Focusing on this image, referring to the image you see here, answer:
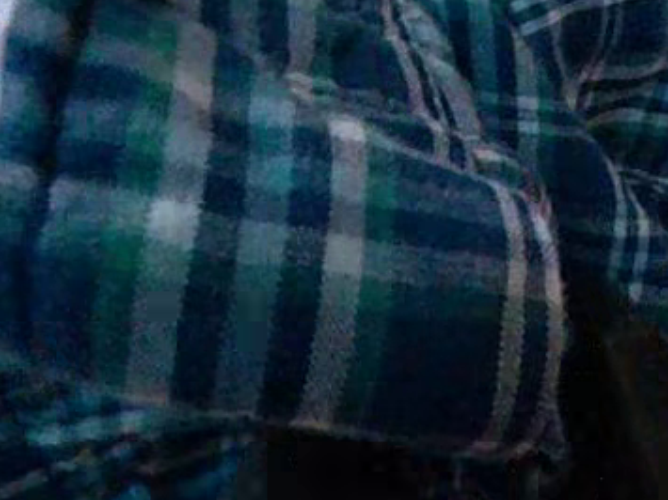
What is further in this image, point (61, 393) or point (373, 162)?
point (61, 393)

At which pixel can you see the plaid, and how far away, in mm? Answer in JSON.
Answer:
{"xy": [286, 198], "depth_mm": 59}

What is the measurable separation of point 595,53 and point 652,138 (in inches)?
0.67

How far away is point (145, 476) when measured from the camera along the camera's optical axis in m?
0.097

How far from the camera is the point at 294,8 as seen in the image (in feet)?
0.252

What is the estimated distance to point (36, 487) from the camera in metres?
0.105

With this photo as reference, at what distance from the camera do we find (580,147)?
91 mm

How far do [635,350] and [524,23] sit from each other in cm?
5.2

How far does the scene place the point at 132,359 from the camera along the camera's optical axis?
0.059 meters

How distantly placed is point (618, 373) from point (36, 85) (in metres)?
0.053

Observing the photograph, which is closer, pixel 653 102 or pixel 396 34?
pixel 396 34

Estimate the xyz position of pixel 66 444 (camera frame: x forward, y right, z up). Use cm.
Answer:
(10.0, -3.4, -2.5)

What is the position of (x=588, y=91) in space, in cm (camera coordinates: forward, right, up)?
(11.0, 3.8, 2.4)

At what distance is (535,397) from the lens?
59 millimetres

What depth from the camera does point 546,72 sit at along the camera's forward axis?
0.104m

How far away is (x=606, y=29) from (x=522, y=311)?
65 mm

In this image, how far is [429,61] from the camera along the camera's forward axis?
8.5cm
